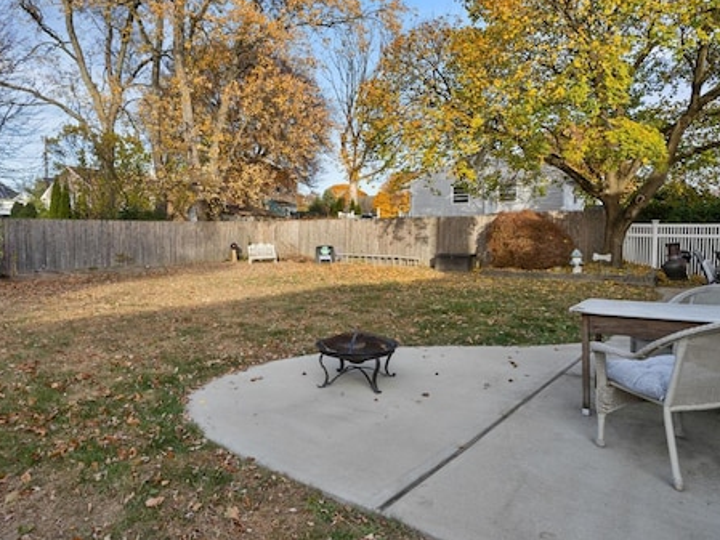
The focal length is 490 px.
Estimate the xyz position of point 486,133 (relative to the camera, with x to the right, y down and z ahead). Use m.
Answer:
(3.03, -3.32, 12.09)

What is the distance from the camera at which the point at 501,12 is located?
11154 millimetres

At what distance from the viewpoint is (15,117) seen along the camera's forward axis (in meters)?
13.5

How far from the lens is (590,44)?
10.5m

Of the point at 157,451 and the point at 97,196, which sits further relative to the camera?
the point at 97,196

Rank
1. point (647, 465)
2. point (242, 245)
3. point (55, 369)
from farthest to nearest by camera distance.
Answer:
point (242, 245) → point (55, 369) → point (647, 465)

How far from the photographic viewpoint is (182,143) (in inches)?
690

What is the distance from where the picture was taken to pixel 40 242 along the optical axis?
13.2m

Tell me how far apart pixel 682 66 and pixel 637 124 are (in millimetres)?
3462

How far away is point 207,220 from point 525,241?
1211 cm

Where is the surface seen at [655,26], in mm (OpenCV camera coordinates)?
(5604, -4675, 9778)

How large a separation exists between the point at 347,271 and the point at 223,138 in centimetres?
756

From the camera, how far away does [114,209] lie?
53.1 ft

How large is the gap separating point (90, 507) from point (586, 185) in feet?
44.5

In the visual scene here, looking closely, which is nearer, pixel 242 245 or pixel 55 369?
pixel 55 369

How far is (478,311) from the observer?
308 inches

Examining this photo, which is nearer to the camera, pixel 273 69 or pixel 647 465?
pixel 647 465

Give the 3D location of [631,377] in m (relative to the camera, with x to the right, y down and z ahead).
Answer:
(1.59, 0.63, 3.02)

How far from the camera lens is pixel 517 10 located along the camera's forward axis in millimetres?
11223

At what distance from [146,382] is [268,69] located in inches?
617

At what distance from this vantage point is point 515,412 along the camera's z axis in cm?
378

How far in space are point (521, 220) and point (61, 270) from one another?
1333 centimetres

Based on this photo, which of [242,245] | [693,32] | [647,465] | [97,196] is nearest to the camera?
[647,465]
